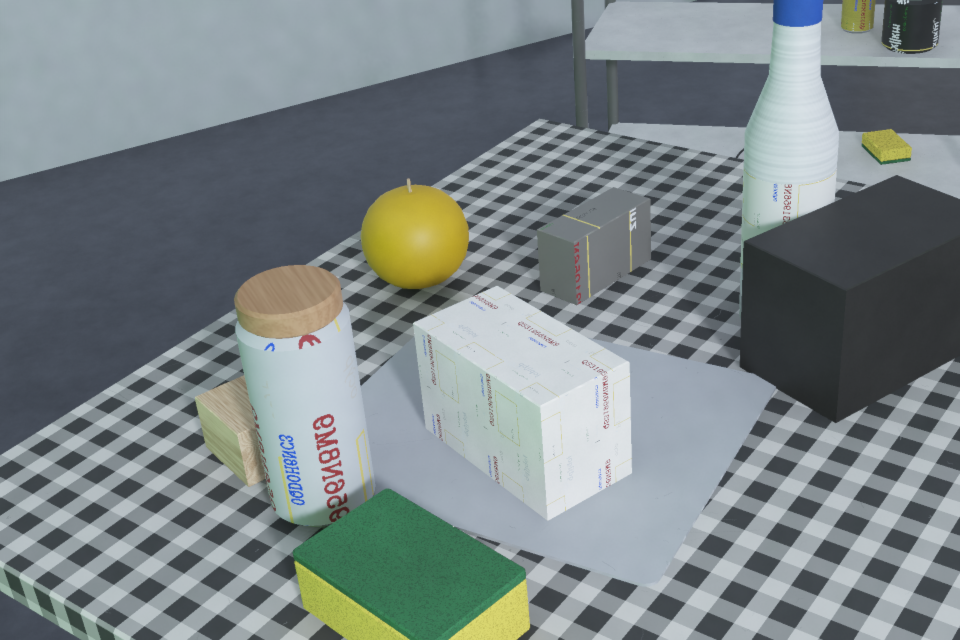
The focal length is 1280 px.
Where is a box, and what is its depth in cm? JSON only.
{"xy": [594, 245], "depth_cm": 93.1}
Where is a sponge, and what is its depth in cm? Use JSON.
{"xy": [409, 577], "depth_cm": 64.3}
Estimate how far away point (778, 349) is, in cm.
81.3
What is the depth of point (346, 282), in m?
0.997
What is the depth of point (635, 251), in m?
0.971
